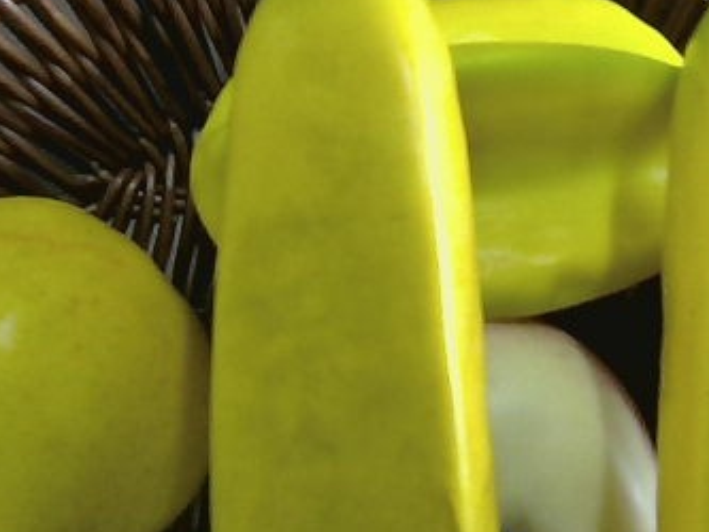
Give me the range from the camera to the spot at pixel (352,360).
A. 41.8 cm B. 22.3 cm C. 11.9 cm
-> C
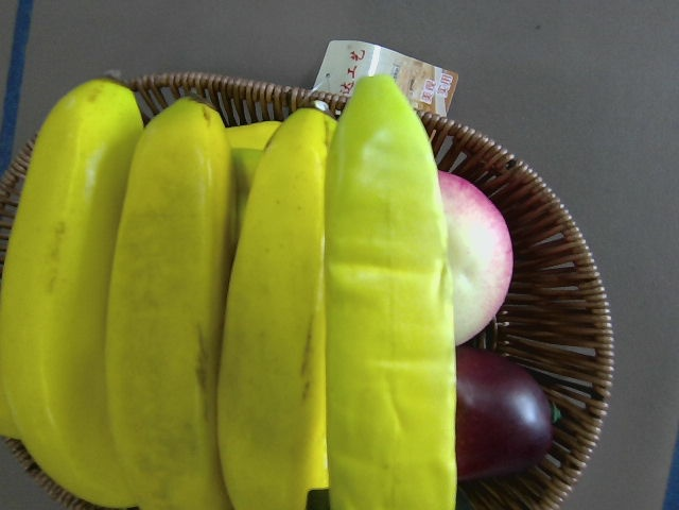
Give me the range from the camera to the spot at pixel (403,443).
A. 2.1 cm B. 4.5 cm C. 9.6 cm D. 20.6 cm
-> C
